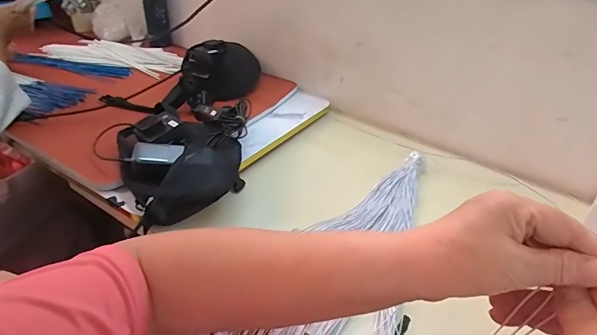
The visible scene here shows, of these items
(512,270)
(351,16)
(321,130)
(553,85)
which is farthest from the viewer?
(351,16)

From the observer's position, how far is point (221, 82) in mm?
957

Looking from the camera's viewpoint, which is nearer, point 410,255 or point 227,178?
point 410,255

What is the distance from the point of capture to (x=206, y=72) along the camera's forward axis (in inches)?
36.31

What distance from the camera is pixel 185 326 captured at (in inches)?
11.61

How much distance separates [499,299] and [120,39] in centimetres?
135.0

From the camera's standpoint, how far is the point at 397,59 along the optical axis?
3.023 feet

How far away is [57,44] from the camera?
116.8cm

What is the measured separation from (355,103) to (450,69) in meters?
0.249

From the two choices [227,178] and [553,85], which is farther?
[553,85]

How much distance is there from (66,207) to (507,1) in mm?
1086

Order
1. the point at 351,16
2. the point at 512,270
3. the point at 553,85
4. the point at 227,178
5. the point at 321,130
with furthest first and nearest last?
the point at 351,16 > the point at 321,130 > the point at 553,85 > the point at 227,178 > the point at 512,270

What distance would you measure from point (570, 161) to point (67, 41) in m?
1.380

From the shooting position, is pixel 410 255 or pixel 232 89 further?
pixel 232 89

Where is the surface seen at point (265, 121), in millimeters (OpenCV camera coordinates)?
(-77, -107, 904)

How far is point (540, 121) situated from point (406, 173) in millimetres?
287

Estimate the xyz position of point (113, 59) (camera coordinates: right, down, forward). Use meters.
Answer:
(-0.542, -0.316, 1.130)

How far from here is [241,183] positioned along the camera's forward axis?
0.719 metres

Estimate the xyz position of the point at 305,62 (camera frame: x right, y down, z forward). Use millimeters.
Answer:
(23, -328, 1202)

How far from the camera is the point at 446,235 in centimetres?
23.5

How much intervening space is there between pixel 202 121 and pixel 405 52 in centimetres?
49.4

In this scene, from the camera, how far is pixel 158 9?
1.153 metres

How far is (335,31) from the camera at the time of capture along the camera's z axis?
109.1 centimetres
